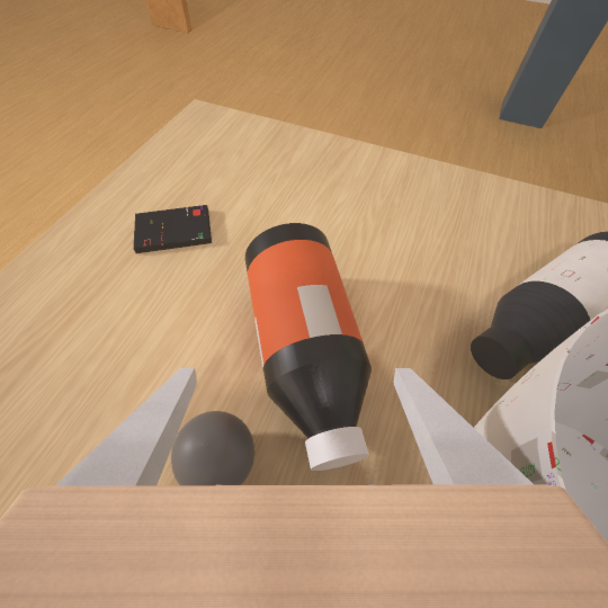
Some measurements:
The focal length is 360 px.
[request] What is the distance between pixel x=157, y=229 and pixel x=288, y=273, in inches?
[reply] 6
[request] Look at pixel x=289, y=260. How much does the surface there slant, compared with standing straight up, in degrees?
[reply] 82
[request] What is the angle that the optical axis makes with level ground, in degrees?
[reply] 57
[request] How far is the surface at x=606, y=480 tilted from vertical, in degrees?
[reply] 90
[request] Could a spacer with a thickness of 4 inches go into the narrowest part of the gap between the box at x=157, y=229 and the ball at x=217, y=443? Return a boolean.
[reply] True
